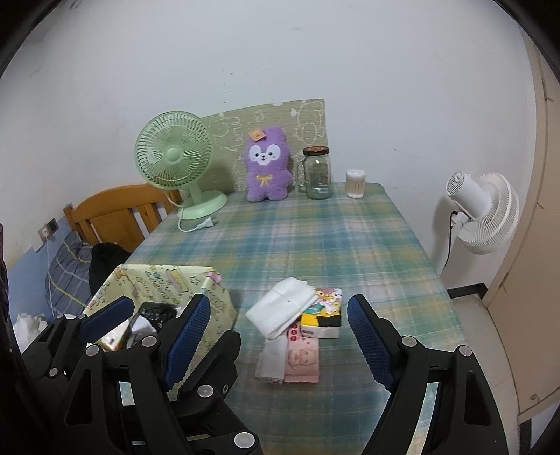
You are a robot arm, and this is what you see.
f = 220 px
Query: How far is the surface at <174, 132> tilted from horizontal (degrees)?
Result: 84°
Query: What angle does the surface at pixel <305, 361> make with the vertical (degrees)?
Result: 87°
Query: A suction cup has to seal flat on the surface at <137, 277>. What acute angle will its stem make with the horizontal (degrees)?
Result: 5°
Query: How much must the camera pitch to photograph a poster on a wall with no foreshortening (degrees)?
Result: 31°
